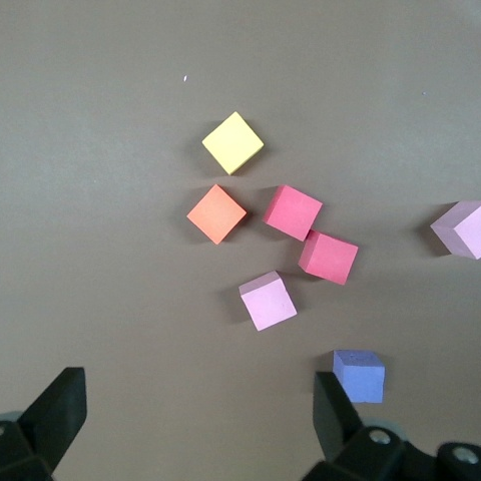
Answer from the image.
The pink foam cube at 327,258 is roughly 7.2 cm across.
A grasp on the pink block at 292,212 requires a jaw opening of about 6.6 cm.
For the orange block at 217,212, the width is 5.8 cm.
